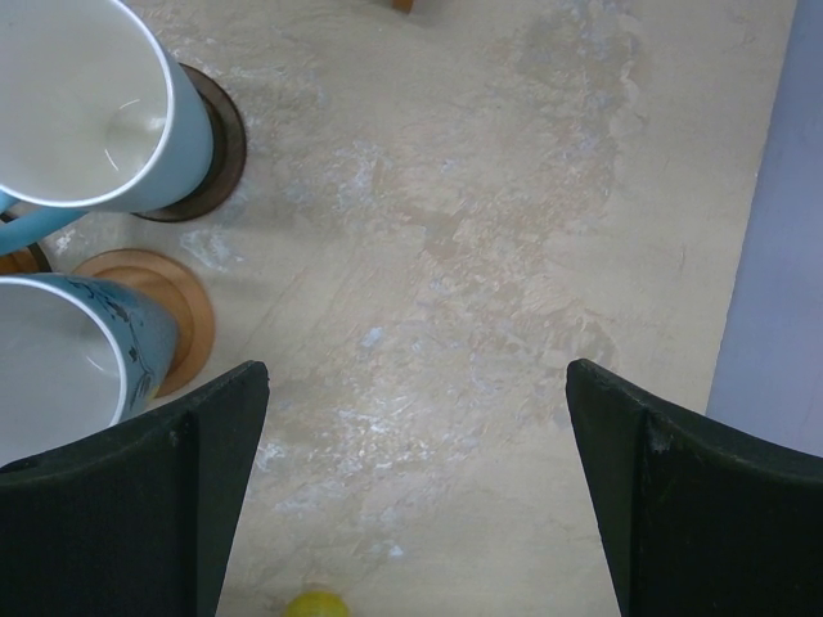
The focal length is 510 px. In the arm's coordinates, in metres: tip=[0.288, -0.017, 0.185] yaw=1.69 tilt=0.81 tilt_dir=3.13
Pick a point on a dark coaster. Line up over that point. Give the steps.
Dark coaster: at (224, 174)
Spot straight below the gripper: (381, 314)
Gap right in the picture ≈ -0.092 m
Gap up in the picture ≈ 0.084 m
Picture right, in the arm's axes = (cos(yaw), sin(yaw)) = (cos(1.69), sin(1.69)) = (-0.119, 0.993)
Picture up, in the arm's axes = (-sin(yaw), cos(yaw)) = (-0.993, -0.119)
Move = gap right * picture right + gap up * picture up = -0.092 * (-0.119, 0.993) + 0.084 * (-0.993, -0.119) = (-0.072, -0.101) m
New position = tip + move = (0.288, -0.017) + (-0.072, -0.101) = (0.216, -0.118) m
Length of the move = sqrt((-0.072)^2 + (-0.101)^2) = 0.124 m
Lined up already (within 0.02 m)? 0.124 >= 0.02, so no
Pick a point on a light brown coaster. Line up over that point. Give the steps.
Light brown coaster: at (149, 273)
Spot straight below the gripper: (381, 314)
Gap right in the picture ≈ -0.137 m
Gap up in the picture ≈ 0.026 m
Picture right, in the arm's axes = (cos(yaw), sin(yaw)) = (cos(1.69), sin(1.69)) = (-0.119, 0.993)
Picture up, in the arm's axes = (-sin(yaw), cos(yaw)) = (-0.993, -0.119)
Move = gap right * picture right + gap up * picture up = -0.137 * (-0.119, 0.993) + 0.026 * (-0.993, -0.119) = (-0.010, -0.139) m
New position = tip + move = (0.288, -0.017) + (-0.010, -0.139) = (0.278, -0.156) m
Length of the move = sqrt((-0.010)^2 + (-0.139)^2) = 0.139 m
Lined up already (within 0.02 m)? 0.139 >= 0.02, so no
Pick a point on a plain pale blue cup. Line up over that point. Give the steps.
Plain pale blue cup: at (107, 129)
Spot straight below the gripper: (381, 314)
Gap right in the picture ≈ -0.150 m
Gap up in the picture ≈ 0.105 m
Picture right, in the arm's axes = (cos(yaw), sin(yaw)) = (cos(1.69), sin(1.69)) = (-0.119, 0.993)
Picture up, in the arm's axes = (-sin(yaw), cos(yaw)) = (-0.993, -0.119)
Move = gap right * picture right + gap up * picture up = -0.150 * (-0.119, 0.993) + 0.105 * (-0.993, -0.119) = (-0.086, -0.161) m
New position = tip + move = (0.288, -0.017) + (-0.086, -0.161) = (0.202, -0.178) m
Length of the move = sqrt((-0.086)^2 + (-0.161)^2) = 0.183 m
Lined up already (within 0.02 m)? 0.183 >= 0.02, so no
